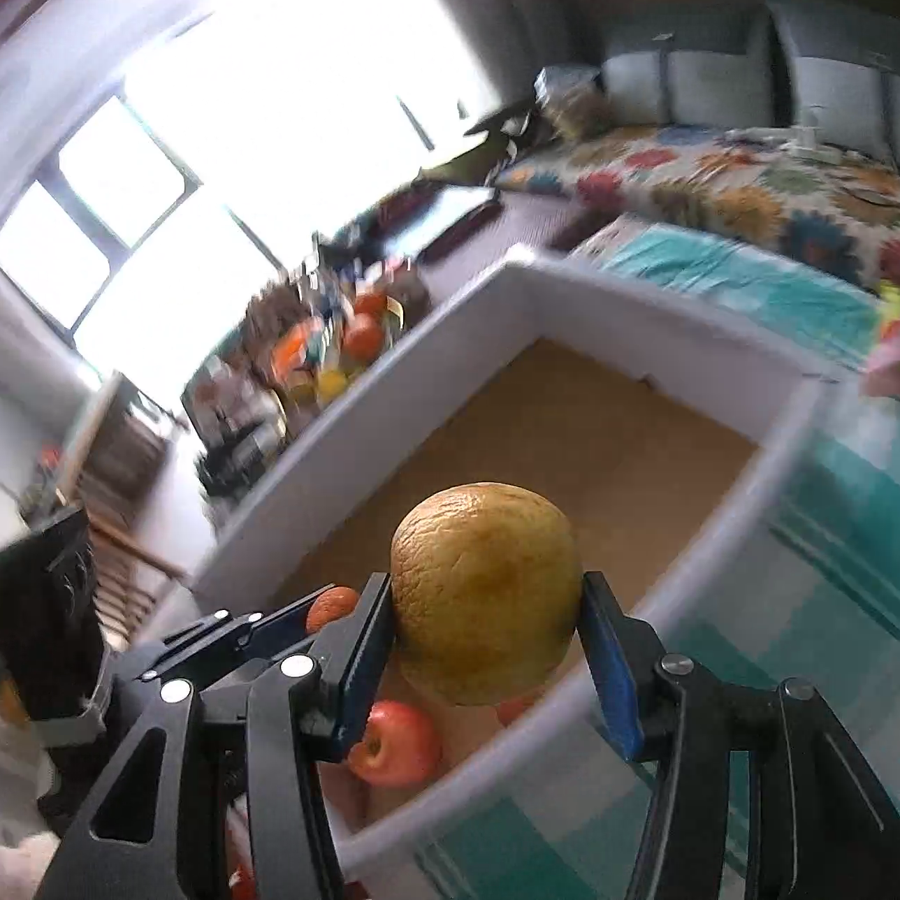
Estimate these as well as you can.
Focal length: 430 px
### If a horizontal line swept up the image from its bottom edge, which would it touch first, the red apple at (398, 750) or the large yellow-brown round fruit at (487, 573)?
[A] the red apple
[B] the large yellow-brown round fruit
[A]

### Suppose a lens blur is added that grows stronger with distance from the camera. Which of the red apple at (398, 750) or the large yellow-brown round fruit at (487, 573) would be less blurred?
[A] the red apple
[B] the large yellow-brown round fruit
[B]

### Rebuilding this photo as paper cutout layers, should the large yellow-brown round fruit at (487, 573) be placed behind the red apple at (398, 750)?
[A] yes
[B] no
[B]

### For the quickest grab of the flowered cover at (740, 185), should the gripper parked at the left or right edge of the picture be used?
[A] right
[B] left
[A]

